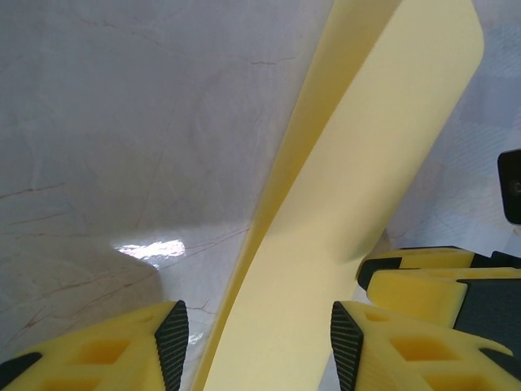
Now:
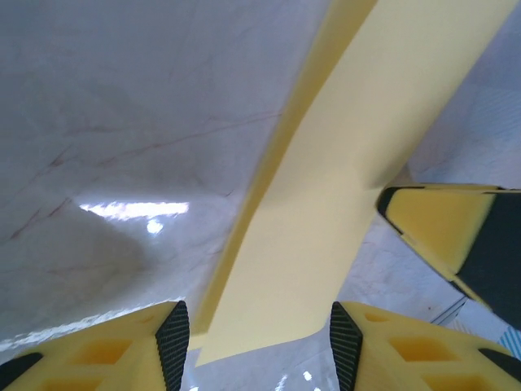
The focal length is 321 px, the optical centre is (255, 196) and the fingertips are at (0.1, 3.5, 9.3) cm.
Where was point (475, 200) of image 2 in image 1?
[450, 288]
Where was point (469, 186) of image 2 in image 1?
[447, 255]
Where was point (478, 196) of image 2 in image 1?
[452, 285]
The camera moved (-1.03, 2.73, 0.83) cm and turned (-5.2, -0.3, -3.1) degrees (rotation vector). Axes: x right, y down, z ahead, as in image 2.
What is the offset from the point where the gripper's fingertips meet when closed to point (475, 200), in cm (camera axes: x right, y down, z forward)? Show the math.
Same point in image 1: (450, 288)
Lens distortion: small
With the camera's turn undone = (450, 288) rotated by (5.2, 0.3, 3.1) degrees = (443, 268)
Shift in y = 268 - 200 = 68 px
Pixels from centre = 268 - 196 = 72 px
Depth = (focal length * move down - pixels from centre * move ahead) / shift = (321 * 2.73 - 72 * 0.83) / 68 = (876.33 - 59.76) / 68 = 816.57 / 68 = 12.0 cm
Right of the camera = (x - centre x) * depth / focal length = (475 - 255) * 12.0 / 321 = 8.2 cm
Down from the camera = (y - centre y) * depth / focal length = (200 - 196) * 12.0 / 321 = 0.1 cm
From the fingertips = (right, down, depth) - fingertips = (8.2, 0.1, 12.0) - (0.1, 3.5, 9.3) = (8.1, -3.4, 2.7) cm
Would closing now pinch that exact spot? no
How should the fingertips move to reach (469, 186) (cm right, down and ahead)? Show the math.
Same point in image 1: (447, 255)
Lens distortion: small
With the camera's turn undone = (447, 255) rotated by (5.2, 0.3, 3.1) degrees = (444, 236)
Shift in y = 236 - 186 = 50 px
Pixels from centre = 236 - 196 = 40 px
Depth = (focal length * move down - pixels from centre * move ahead) / shift = (321 * 2.73 - 40 * 0.83) / 50 = (876.33 - 33.2) / 50 = 843.13 / 50 = 16.9 cm
Right of the camera = (x - centre x) * depth / focal length = (469 - 255) * 16.9 / 321 = 11.3 cm
Down from the camera = (y - centre y) * depth / focal length = (186 - 196) * 16.9 / 321 = -0.5 cm
From the fingertips = (right, down, depth) - fingertips = (11.3, -0.5, 16.9) - (0.1, 3.5, 9.3) = (11.2, -4.0, 7.6) cm
Would closing now pinch that exact spot? no
